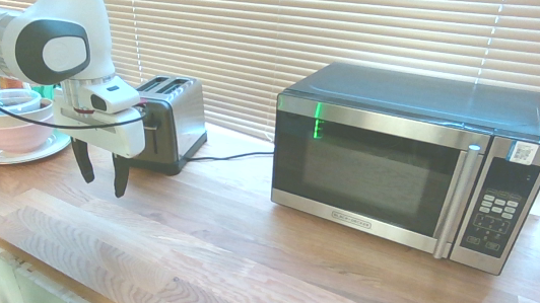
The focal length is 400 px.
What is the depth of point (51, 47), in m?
0.522
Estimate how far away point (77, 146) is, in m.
0.738
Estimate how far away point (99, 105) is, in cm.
61.9
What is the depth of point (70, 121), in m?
0.705
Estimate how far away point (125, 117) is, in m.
0.630
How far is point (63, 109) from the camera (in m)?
0.708
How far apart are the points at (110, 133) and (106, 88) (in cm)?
7.2
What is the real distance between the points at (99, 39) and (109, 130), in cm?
14.1
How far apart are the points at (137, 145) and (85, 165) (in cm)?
16.1
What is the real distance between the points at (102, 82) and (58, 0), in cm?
12.7
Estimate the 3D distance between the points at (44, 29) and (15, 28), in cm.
3.4
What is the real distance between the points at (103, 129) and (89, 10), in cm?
18.1
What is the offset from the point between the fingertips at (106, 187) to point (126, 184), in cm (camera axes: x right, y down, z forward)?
4.7, -0.6, -3.0
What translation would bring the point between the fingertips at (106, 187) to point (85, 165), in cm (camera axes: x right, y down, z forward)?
-3.6, -4.2, -0.6
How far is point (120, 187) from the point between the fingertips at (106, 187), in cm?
5.6
